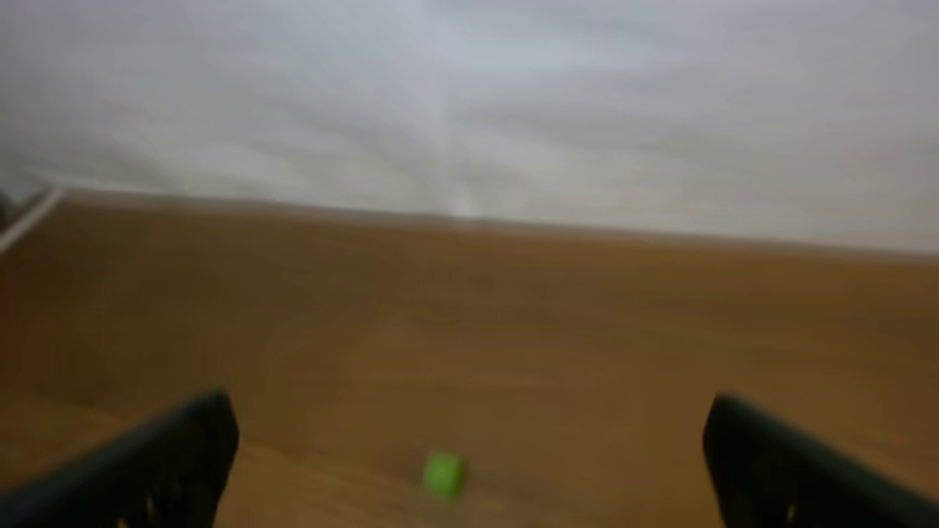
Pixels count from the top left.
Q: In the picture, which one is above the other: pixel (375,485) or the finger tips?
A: the finger tips
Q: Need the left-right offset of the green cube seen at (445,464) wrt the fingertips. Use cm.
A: left: 3.6 centimeters
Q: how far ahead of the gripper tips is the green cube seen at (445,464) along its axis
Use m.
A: 0.198 meters
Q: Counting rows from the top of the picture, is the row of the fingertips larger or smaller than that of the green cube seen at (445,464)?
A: smaller
